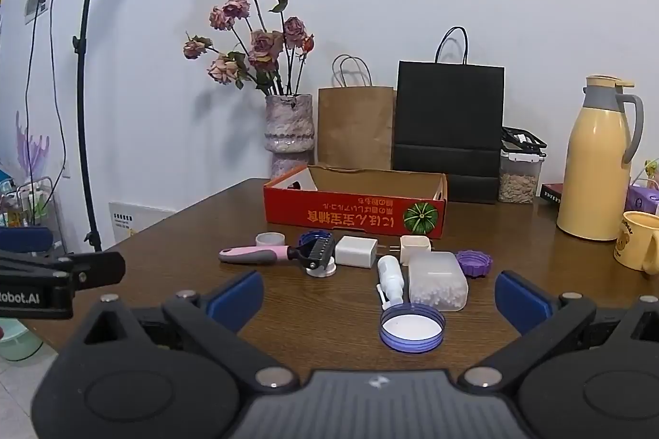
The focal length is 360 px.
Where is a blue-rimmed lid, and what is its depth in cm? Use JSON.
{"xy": [407, 342], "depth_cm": 31.0}
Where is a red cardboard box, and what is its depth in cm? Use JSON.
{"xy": [367, 200], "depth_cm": 59.5}
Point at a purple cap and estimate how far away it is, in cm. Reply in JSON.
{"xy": [476, 262], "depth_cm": 46.6}
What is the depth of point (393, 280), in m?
0.409
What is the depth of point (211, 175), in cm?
106.1
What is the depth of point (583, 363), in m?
0.054
